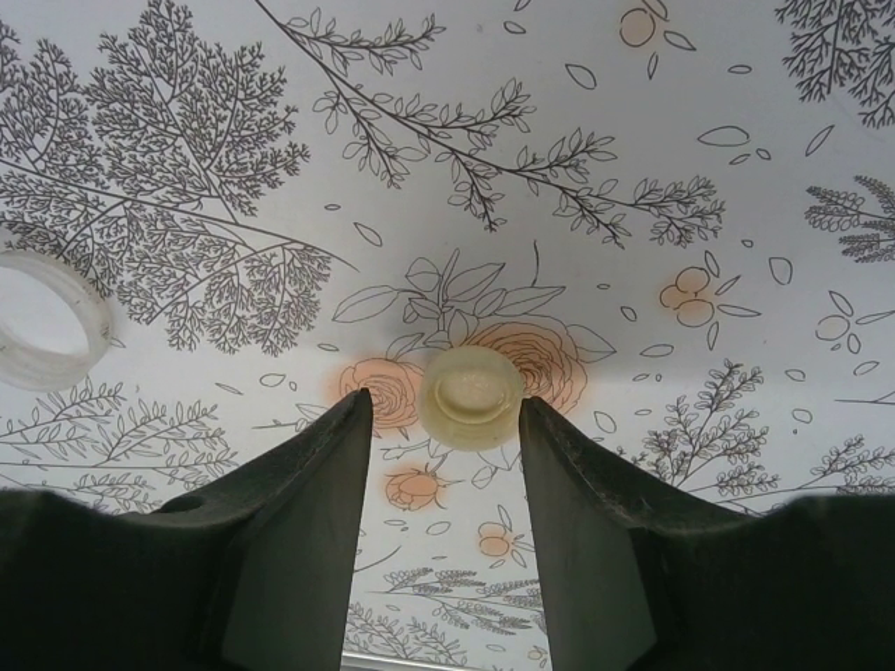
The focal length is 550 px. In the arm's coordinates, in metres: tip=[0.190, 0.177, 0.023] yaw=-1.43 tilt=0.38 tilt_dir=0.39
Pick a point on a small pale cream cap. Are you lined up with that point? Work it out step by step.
Small pale cream cap: pixel (473, 394)
Where the gripper would land: (446, 391)
Error right in the picture ≈ 0.008 m
Error up in the picture ≈ -0.001 m
Picture right, in the arm's axes = (cos(yaw), sin(yaw)) = (cos(-1.43), sin(-1.43)) = (0.140, -0.990)
Picture up, in the arm's axes = (-sin(yaw), cos(yaw)) = (0.990, 0.140)
Move = error right × picture right + error up × picture up = 0.008 × (0.140, -0.990) + (-0.001) × (0.990, 0.140) = (0.000, -0.008) m
Target = tip + move = (0.190, 0.177) + (0.000, -0.008) = (0.190, 0.169) m
Length of the move = √(0.000² + (-0.008)²) = 0.008 m
Lined up (within 0.02 m)? 0.008 < 0.02, so yes
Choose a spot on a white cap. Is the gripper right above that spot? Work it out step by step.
White cap: pixel (44, 318)
Where the gripper would land: (446, 391)
Error right in the picture ≈ -0.119 m
Error up in the picture ≈ 0.015 m
Picture right, in the arm's axes = (cos(yaw), sin(yaw)) = (cos(-1.43), sin(-1.43)) = (0.140, -0.990)
Picture up, in the arm's axes = (-sin(yaw), cos(yaw)) = (0.990, 0.140)
Move = error right × picture right + error up × picture up = -0.119 × (0.140, -0.990) + 0.015 × (0.990, 0.140) = (-0.002, 0.120) m
Target = tip + move = (0.190, 0.177) + (-0.002, 0.120) = (0.188, 0.297) m
Length of the move = √((-0.002)² + 0.120²) = 0.120 m
Lined up (within 0.02 m)? 0.120 ≥ 0.02, so no
